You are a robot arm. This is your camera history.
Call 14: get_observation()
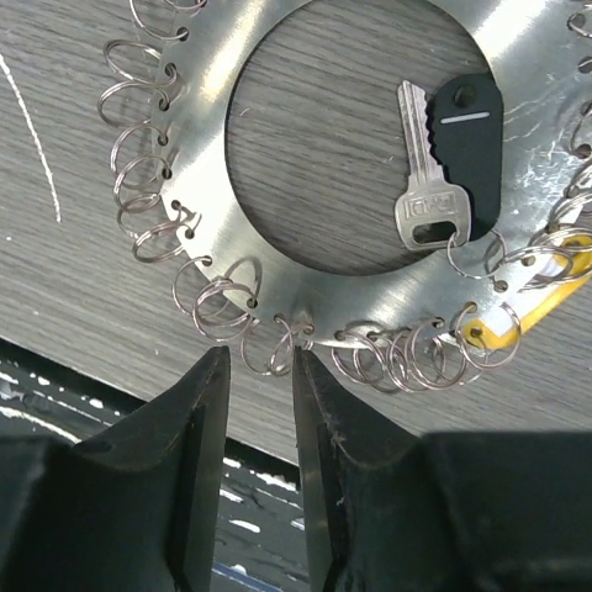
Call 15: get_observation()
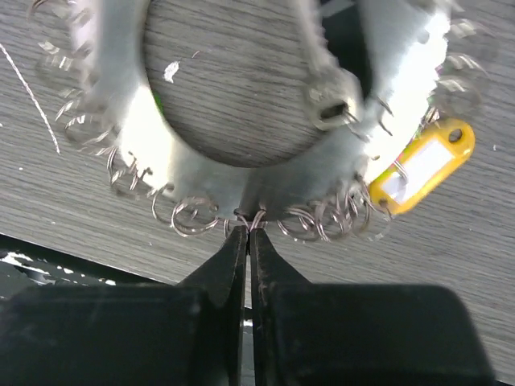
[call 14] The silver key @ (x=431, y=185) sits 77 mm from the gripper's fingertips.
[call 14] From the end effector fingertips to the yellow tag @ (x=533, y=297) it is 92 mm.
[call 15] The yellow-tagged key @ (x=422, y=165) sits 80 mm from the gripper's fingertips.
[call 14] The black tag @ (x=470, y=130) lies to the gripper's right.
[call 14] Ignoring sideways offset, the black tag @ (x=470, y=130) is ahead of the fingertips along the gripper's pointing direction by 52 mm.
